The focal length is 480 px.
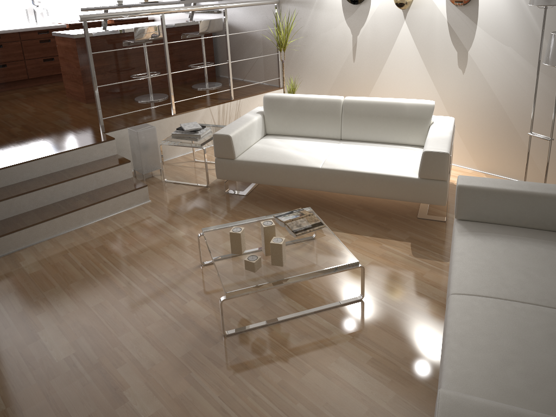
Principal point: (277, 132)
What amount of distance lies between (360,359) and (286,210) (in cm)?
157

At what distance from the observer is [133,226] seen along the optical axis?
355 cm

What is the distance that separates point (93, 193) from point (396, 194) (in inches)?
92.7

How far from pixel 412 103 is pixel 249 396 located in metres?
2.50

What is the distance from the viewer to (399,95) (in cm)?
463

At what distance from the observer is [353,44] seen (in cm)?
489

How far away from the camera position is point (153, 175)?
450cm

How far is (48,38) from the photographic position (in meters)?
6.65

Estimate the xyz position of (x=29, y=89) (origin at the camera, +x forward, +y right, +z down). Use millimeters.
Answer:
(6485, -3388, -588)

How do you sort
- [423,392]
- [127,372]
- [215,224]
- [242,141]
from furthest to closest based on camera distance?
[242,141] > [215,224] > [127,372] > [423,392]

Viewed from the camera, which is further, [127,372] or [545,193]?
[545,193]

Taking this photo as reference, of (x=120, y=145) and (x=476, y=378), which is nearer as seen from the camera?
(x=476, y=378)

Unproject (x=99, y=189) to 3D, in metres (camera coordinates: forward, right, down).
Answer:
(3.87, -1.46, 0.46)

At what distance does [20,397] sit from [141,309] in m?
0.68

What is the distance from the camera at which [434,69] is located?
14.1 ft

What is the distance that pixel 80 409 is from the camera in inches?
79.6

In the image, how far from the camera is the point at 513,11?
3693 millimetres

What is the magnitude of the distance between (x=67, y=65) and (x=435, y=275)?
15.6 feet

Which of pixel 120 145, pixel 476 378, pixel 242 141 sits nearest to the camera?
pixel 476 378

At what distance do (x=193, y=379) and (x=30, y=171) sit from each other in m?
2.38

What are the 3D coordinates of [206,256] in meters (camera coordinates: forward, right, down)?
(3.12, -0.47, 0.81)

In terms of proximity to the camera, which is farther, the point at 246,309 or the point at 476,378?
the point at 246,309

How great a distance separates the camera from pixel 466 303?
1.96 meters
